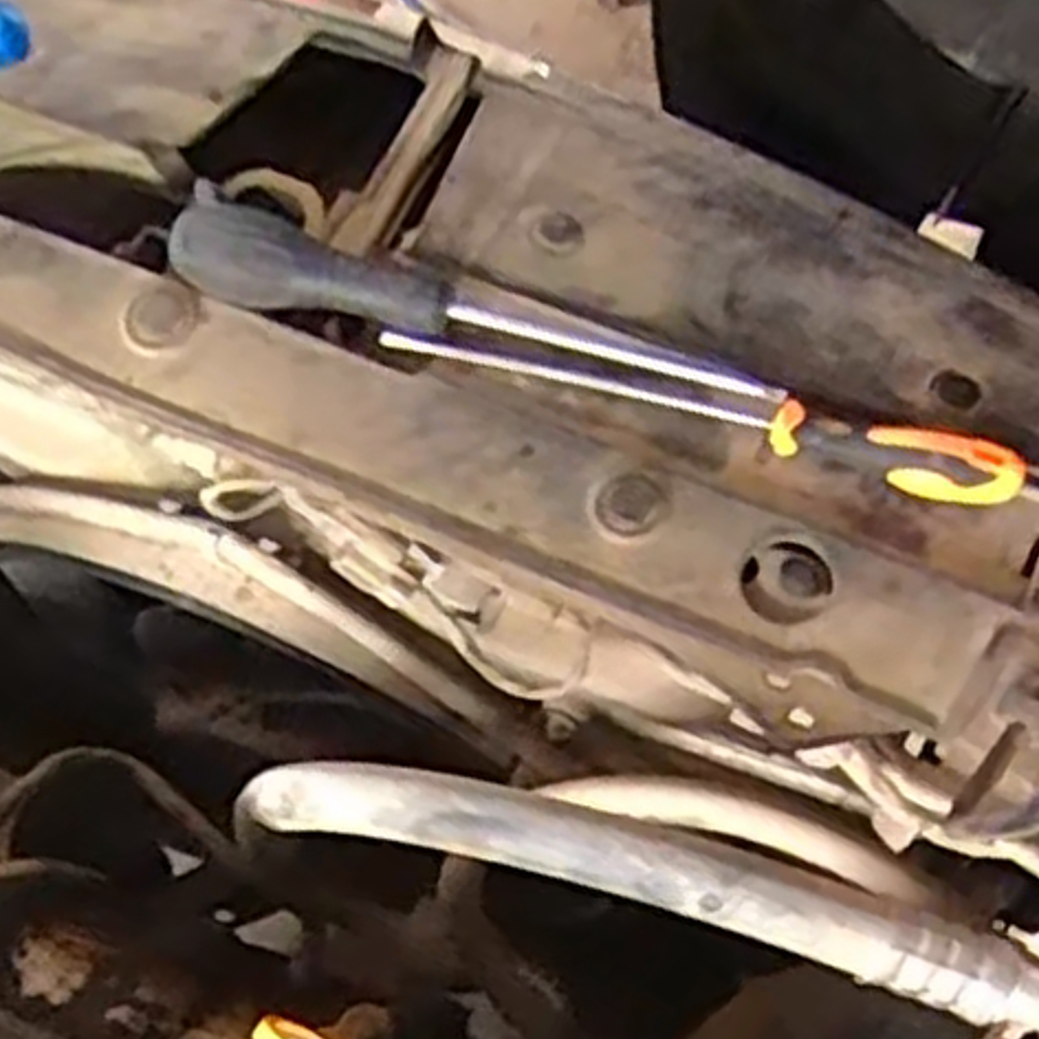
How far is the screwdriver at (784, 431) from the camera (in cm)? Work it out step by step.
Opposite edges: (383, 346), (1025, 480)
Physical size across the line of sight ≈ 23.0 cm
Size in the image = √((1025 - 383)² + (480 - 346)²) = 656 px
Focal length ≈ 1480 px
Distance = focal length × physical size / size in the image = 1480 × 23.0 / 656 = 51.9 cm
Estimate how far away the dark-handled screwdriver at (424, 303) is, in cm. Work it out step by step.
Opposite edges: (181, 218), (768, 419)
Physical size across the line of sight ≈ 22.3 cm
Size in the image = √((768 - 181)² + (419 - 218)²) = 620 px
Distance = focal length × physical size / size in the image = 1480 × 22.3 / 620 = 53.2 cm
